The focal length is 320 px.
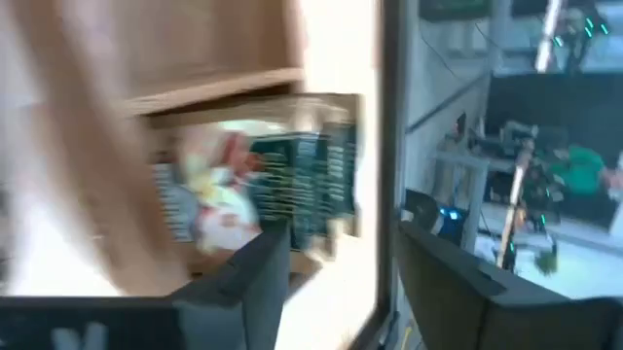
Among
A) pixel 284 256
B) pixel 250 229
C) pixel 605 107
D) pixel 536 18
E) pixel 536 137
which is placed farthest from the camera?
pixel 536 137

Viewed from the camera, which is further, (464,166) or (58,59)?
(464,166)

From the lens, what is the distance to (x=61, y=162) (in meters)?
0.11

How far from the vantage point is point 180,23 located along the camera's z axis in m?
0.13

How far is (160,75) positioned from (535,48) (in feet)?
10.24

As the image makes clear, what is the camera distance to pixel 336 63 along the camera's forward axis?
0.760 feet

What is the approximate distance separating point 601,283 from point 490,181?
1.47 m

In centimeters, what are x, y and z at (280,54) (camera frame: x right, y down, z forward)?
(-1.3, -4.8, 12.3)

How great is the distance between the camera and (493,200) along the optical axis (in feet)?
10.73

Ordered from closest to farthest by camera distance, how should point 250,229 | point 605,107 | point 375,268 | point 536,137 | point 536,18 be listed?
1. point 250,229
2. point 375,268
3. point 536,18
4. point 605,107
5. point 536,137

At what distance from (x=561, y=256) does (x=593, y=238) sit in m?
0.32

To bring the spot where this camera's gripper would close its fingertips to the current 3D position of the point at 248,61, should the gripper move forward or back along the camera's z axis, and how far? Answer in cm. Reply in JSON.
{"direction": "forward", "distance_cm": 2.1}

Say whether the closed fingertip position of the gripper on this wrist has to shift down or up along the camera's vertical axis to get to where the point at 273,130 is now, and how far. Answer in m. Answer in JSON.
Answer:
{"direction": "up", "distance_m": 0.034}

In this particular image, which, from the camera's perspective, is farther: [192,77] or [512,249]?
[512,249]

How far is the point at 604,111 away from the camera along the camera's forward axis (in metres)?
2.88

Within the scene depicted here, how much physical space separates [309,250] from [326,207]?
18 mm

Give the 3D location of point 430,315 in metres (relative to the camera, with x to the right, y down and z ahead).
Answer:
(0.030, 0.035, 0.080)

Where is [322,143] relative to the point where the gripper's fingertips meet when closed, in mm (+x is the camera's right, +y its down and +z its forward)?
(-7, -31, 10)

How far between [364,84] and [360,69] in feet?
0.05

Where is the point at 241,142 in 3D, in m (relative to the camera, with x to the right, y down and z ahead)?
(-0.025, -0.012, 0.109)

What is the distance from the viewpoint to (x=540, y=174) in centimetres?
308.3

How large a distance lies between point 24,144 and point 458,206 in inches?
155.15

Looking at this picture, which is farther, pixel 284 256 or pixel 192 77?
pixel 192 77

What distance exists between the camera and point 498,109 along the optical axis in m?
3.36

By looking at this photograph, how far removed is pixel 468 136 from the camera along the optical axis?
360.2 cm

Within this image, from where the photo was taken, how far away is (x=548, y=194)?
10.513 ft

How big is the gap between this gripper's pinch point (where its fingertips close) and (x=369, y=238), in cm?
24.5
